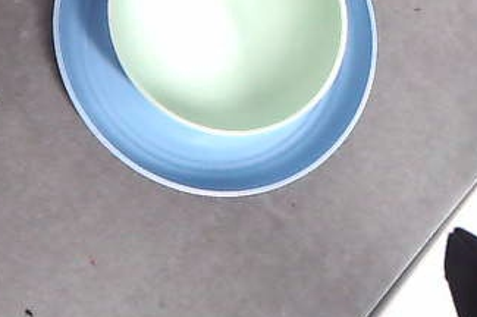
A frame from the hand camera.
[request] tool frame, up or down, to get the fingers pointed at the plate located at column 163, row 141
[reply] down
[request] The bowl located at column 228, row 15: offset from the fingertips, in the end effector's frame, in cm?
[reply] right: 1.6 centimetres, down: 3.2 centimetres, forward: 30.7 centimetres
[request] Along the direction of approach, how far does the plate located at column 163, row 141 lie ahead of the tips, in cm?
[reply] about 25.9 centimetres
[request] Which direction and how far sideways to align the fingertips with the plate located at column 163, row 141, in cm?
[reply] left: 2.4 centimetres
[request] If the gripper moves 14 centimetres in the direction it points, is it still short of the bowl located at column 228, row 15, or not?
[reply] yes
